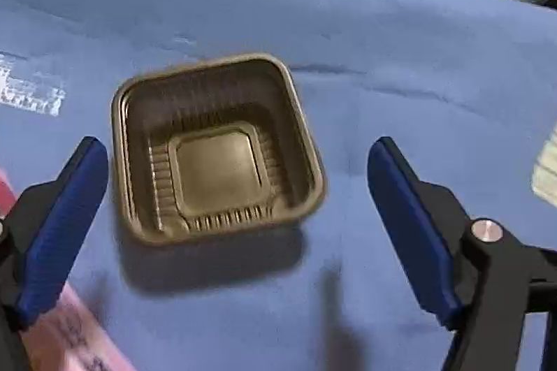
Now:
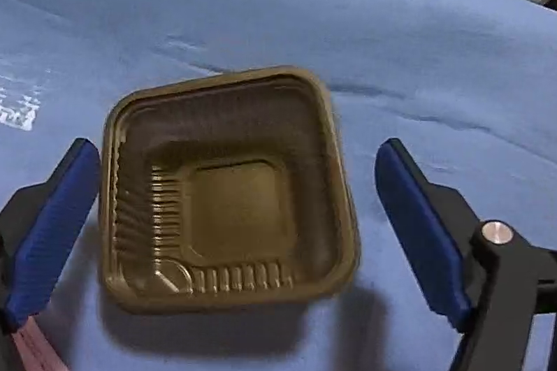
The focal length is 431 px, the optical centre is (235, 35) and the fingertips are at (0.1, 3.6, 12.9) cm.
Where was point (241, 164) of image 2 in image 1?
[221, 134]
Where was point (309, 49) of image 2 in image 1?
[286, 39]
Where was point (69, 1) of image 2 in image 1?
[86, 11]
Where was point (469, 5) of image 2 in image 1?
out of view
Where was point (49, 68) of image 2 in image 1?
[72, 65]
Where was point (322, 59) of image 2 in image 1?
[296, 47]
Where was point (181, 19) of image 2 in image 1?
[179, 21]
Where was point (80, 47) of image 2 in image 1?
[97, 48]
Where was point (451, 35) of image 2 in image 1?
[409, 23]
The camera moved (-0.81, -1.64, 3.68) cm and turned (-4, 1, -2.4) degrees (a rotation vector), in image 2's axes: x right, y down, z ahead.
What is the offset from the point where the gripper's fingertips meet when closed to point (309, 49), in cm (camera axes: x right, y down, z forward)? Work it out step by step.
Same point in image 1: (286, 39)
Lens distortion: small
Without the rotation = (286, 39) rotated by (4, -1, 2.4) degrees = (279, 11)
Disparity in y = 11 - 49 = -38 px
Pixels from centre = 11 - 35 = -24 px
Depth = (focal length × move down - pixels from centre × move ahead) / disparity = (431 × (-1.64) - (-24) × 3.68) / (-38) = (-706.84 - (-88.32)) / (-38) = -618.52 / (-38) = 16.3 cm
Right of the camera = (x - centre x) × depth / focal length = (309 - 235) × 16.3 / 431 = 2.8 cm
Down from the camera = (y - centre y) × depth / focal length = (49 - 35) × 16.3 / 431 = 0.5 cm
Offset = (right, down, depth) - fingertips = (2.8, 0.5, 16.3) - (0.1, 3.6, 12.9) = (2.7, -3.1, 3.4) cm
Between the fingers? no
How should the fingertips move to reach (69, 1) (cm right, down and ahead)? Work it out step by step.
Same point in image 1: (86, 11)
Lens distortion: small
Without the rotation = (86, 11) rotated by (4, -1, 2.4) degrees = (78, -26)
Disparity in y = -26 - 1 = -27 px
Pixels from centre = -26 - 35 = -61 px
Depth = (focal length × move down - pixels from centre × move ahead) / disparity = (431 × (-1.64) - (-61) × 3.68) / (-27) = (-706.84 - (-224.48)) / (-27) = -482.36 / (-27) = 17.9 cm
Right of the camera ≈ -7.3 cm
Down from the camera ≈ -1.5 cm
Offset = (right, down, depth) - fingertips = (-7.3, -1.5, 17.9) - (0.1, 3.6, 12.9) = (-7.4, -5.1, 5.0) cm
Between the fingers? no
